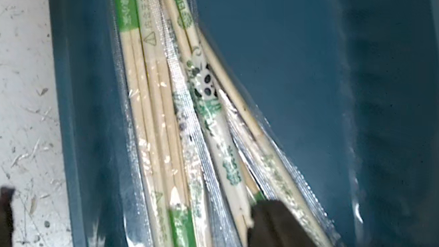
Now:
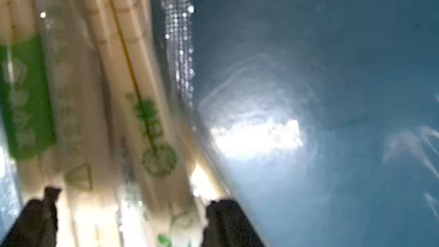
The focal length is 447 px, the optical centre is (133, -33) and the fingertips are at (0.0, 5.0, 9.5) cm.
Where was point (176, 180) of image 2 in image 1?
[191, 31]
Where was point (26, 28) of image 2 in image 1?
out of view
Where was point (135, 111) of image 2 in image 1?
out of view
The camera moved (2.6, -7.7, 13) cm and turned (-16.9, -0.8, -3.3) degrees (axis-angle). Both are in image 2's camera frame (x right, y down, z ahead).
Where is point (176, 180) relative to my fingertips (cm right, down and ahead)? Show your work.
Match in image 1: (191, 31)
Lens distortion: small
Corrected for the turn = (191, 31) rotated by (16.9, 0.8, 3.3) degrees = (197, -98)
Parallax in y = -98 − 180 = -278 px
Pixels from centre = -98 − (-33) = -65 px
Depth = (focal length × move down − pixels from centre × move ahead) / parallax = (447 × (-7.7) − (-65) × 13) / (-278) = (-3441.9 − (-845)) / (-278) = -2596.9 / (-278) = 9.3 cm
Right of the camera ≈ 0.9 cm
Down from the camera ≈ 4.2 cm
From the fingertips = (right, down, depth) − fingertips = (0.9, 4.2, 9.3) − (0.0, 5.0, 9.5) = (0.9, -0.8, -0.2) cm
Between the fingers? yes
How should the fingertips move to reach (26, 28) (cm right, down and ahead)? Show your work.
Match in image 1: out of view, so can't triangulate
Estimated depth ≈ 8.8 cm
Right of the camera = (x − centre x) × depth / focal length = (26 − 133) × 8.8 / 447 = -2.1 cm
Down from the camera = (y − centre y) × depth / focal length = (28 − (-33)) × 8.8 / 447 = 1.2 cm
From the fingertips = (right, down, depth) − fingertips = (-2.1, 1.2, 8.8) − (0.0, 5.0, 9.5) = (-2.1, -3.8, -0.7) cm
Between the fingers? no
